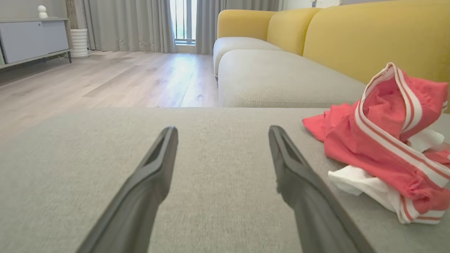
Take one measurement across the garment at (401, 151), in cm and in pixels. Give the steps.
Real size ≈ 14.8 cm
Endpoints: (363, 93), (442, 213)
Apparent size = √((442 − 363)² + (213 − 93)²) = 144 px
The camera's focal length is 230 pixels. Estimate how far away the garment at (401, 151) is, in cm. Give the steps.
Distance = focal length × real size ÷ apparent size = 230 × 14.8 ÷ 144 = 23.6 cm
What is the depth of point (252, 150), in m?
0.340
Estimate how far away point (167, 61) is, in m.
3.021
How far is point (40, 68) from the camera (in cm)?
237.9
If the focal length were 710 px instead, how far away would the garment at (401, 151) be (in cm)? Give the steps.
Distance = focal length × real size ÷ apparent size = 710 × 14.8 ÷ 144 = 73.0 cm
